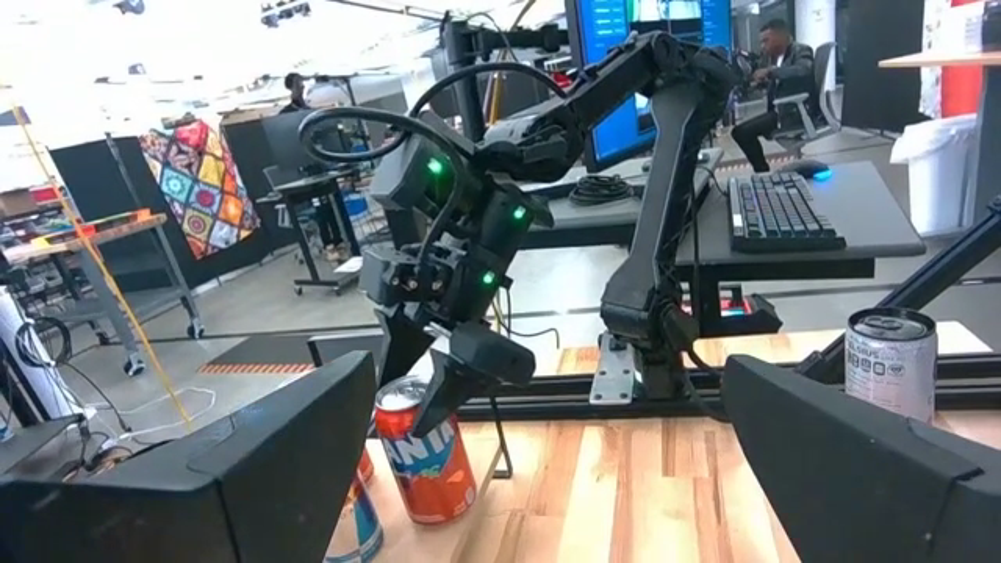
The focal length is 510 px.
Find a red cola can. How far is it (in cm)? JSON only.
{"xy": [429, 462], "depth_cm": 41.8}
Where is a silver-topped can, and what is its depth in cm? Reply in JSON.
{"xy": [892, 338], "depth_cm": 36.6}
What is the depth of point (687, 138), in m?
0.525
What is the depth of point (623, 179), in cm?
110.6
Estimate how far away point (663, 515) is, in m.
0.455
